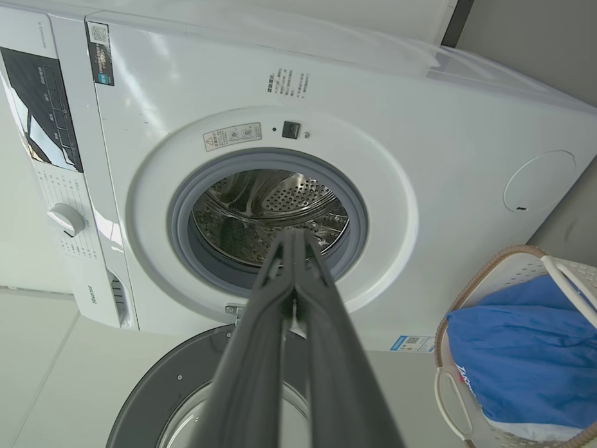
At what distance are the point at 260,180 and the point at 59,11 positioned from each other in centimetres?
60.8

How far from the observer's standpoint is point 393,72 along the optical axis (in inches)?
14.90

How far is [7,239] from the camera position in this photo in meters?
1.197

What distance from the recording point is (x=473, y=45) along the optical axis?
824 millimetres

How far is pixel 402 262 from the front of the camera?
1.920 feet

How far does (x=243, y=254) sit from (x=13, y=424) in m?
0.983

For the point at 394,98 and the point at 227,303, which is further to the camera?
the point at 227,303

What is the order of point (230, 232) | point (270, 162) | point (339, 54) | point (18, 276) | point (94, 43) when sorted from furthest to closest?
point (18, 276) > point (230, 232) > point (270, 162) > point (339, 54) > point (94, 43)

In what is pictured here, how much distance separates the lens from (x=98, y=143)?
0.412 metres

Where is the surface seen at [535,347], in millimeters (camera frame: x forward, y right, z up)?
(449, 333, -175)

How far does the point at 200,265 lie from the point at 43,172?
0.283 meters

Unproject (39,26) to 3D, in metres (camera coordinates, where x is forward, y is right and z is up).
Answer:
(0.328, -0.284, 0.218)

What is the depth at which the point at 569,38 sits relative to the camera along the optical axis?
560mm

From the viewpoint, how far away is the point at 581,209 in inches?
20.24

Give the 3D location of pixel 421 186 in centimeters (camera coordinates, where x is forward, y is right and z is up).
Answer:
(48.0, 18.1, 5.6)

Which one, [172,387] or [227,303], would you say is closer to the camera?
[172,387]

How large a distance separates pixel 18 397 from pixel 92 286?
32.81 inches

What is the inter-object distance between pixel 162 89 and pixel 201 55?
0.208 feet

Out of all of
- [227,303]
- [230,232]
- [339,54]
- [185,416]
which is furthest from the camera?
[230,232]

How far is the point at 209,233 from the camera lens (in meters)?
0.680

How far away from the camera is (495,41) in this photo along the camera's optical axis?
2.444 feet

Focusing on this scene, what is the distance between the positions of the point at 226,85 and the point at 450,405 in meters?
0.601

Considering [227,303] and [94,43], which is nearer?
[94,43]
